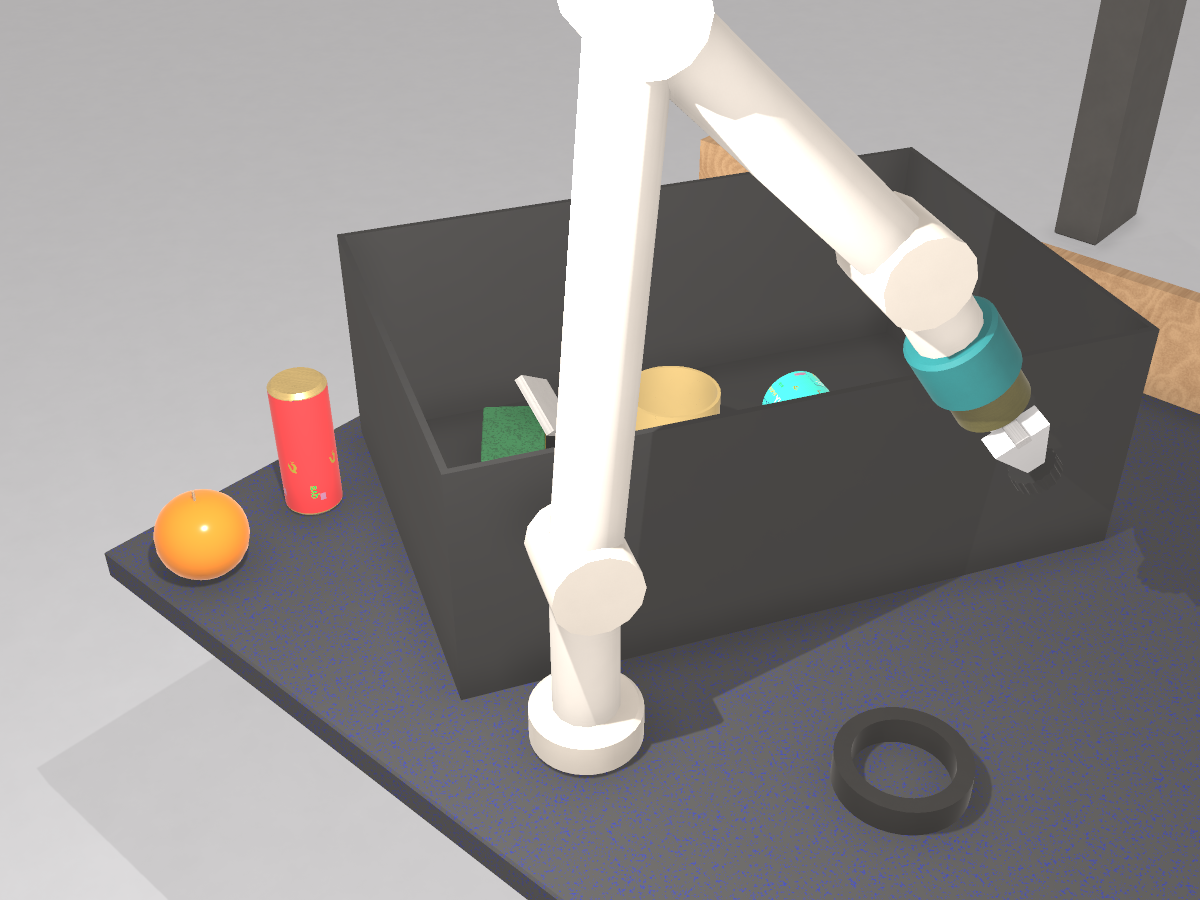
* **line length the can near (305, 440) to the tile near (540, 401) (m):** 0.2
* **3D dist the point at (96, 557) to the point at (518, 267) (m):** 1.3
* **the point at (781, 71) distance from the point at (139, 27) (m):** 2.2
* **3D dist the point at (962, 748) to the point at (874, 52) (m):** 3.8
